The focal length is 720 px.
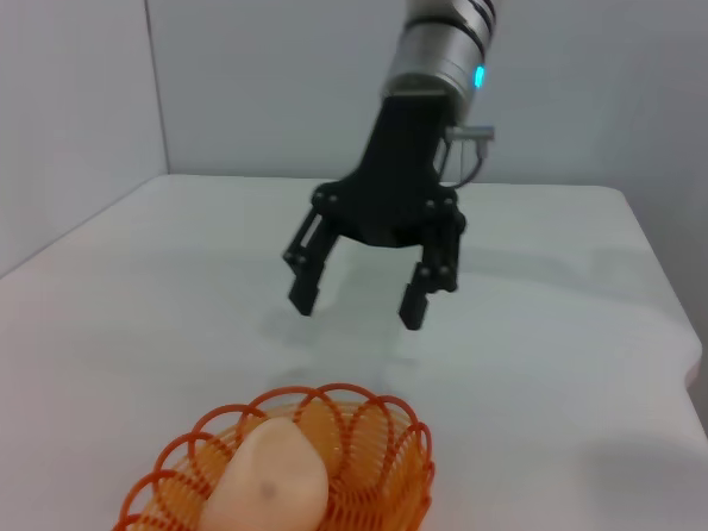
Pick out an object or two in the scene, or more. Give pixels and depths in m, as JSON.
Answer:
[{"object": "basket", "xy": [373, 501], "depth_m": 0.375}]

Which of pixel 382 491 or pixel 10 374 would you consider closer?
pixel 382 491

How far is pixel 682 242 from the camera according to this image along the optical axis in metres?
0.861

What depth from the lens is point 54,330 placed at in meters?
0.564

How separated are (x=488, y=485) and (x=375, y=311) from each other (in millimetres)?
213

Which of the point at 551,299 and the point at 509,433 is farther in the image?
the point at 551,299

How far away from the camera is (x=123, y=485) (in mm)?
402

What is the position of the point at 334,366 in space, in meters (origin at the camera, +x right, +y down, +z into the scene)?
(-0.013, 0.071, 0.510)

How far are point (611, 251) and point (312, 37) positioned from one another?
40.7 centimetres

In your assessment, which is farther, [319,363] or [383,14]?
[383,14]

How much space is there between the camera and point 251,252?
2.298 feet

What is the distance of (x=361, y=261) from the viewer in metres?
0.680

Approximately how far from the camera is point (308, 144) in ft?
2.923

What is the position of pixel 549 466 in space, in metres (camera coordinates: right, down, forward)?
(0.110, 0.113, 0.412)

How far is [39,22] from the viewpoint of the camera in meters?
0.662

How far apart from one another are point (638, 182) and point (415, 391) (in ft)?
1.637

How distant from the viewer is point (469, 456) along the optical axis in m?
0.420

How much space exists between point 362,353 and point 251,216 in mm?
316
